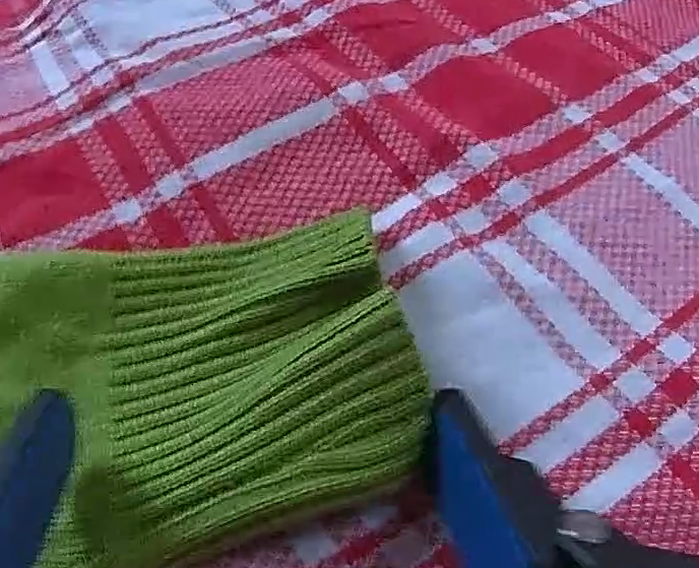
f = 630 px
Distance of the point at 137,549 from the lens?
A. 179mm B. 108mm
B.
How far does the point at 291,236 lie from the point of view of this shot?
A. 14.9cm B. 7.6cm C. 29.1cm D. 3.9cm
A.
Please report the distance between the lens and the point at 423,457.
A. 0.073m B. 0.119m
B.
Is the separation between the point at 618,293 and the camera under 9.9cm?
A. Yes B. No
B.
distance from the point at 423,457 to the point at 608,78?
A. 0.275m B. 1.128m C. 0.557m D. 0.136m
D.
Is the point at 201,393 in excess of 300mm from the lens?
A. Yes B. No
B.
